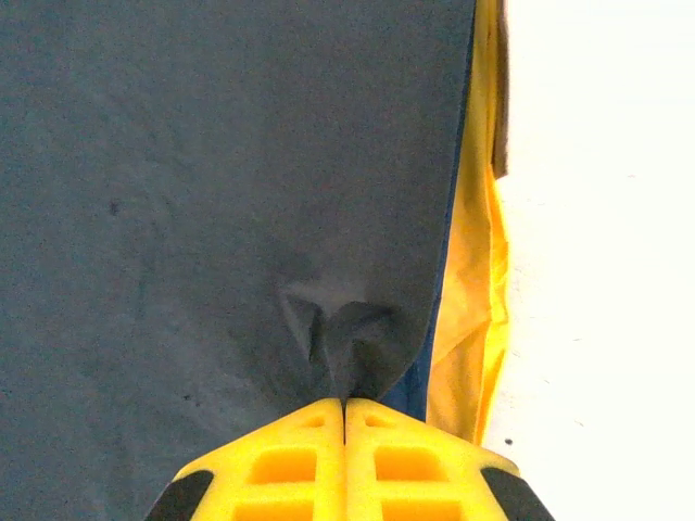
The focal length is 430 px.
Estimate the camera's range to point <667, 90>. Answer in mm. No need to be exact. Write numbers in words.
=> One hundred thirty-six millimetres
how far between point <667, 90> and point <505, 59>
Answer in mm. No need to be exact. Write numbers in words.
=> Sixty millimetres
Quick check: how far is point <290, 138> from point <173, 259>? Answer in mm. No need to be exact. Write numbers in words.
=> Sixty-four millimetres
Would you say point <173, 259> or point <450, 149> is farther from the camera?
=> Point <173, 259>
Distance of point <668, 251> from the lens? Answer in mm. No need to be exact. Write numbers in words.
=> One hundred thirty-nine millimetres
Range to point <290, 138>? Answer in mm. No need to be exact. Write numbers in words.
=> One hundred forty-seven millimetres
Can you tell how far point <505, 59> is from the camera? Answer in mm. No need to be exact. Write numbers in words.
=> One hundred twenty-two millimetres
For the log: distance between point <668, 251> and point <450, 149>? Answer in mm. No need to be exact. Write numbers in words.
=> Eighty-one millimetres
